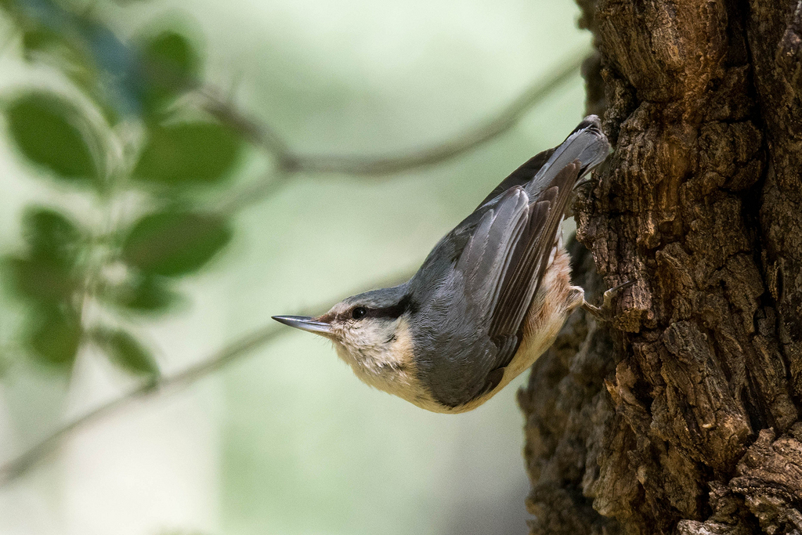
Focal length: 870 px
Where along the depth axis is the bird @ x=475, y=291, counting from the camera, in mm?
Looks like 277 millimetres.
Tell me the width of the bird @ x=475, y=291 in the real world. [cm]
Somewhere near 4.8 centimetres.
